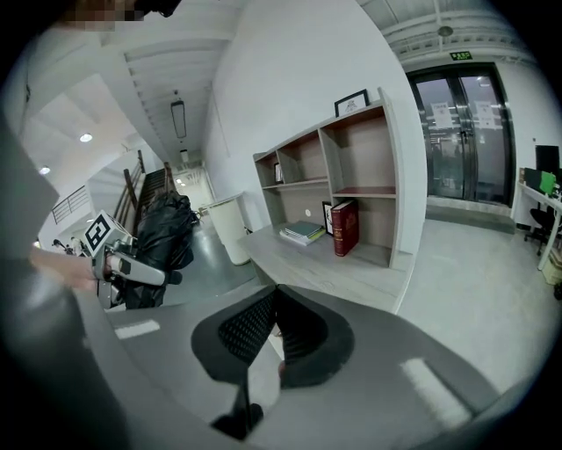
distance camera to the upright red book at (342, 227) (inches): 20.9
direct distance point (256, 307)–point (267, 131) (inches): 43.4
camera proximity point (256, 307) vs point (267, 131): point (256, 307)
closer to viewer point (187, 279) vs point (200, 178): point (187, 279)
point (277, 337) distance from viewpoint (inches): 18.1
